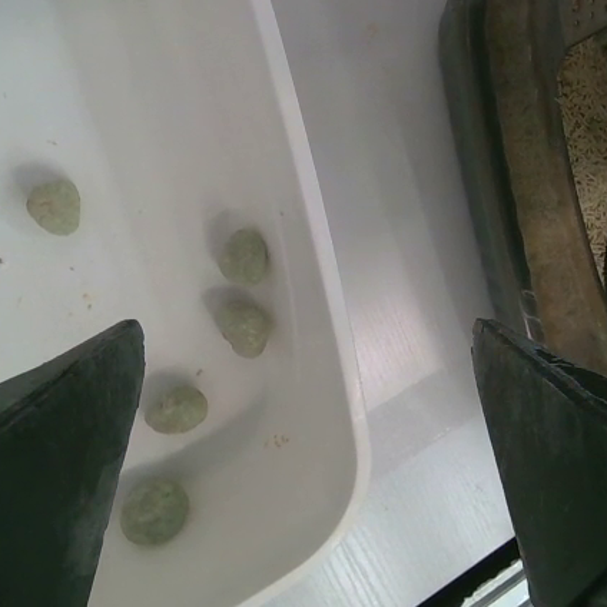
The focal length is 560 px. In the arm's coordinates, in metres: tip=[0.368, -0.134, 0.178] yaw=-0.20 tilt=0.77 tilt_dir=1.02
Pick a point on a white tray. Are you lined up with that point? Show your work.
White tray: at (105, 55)
Spot straight below the gripper: (216, 254)
Offset right in the image ≈ -0.051 m
Offset up in the image ≈ 0.099 m
Image right, in the arm's axes = (cos(yaw), sin(yaw)) = (cos(-0.20), sin(-0.20)) = (0.980, -0.199)
Image up, in the arm's axes = (-sin(yaw), cos(yaw)) = (0.199, 0.980)
Move = offset right × image right + offset up × image up = -0.051 × (0.980, -0.199) + 0.099 × (0.199, 0.980) = (-0.030, 0.107) m
Goal = tip + move = (0.368, -0.134) + (-0.030, 0.107) = (0.338, -0.027) m
Length of the move = √((-0.030)² + 0.107²) = 0.111 m
Lined up (within 0.02 m)? 0.111 ≥ 0.02, so no
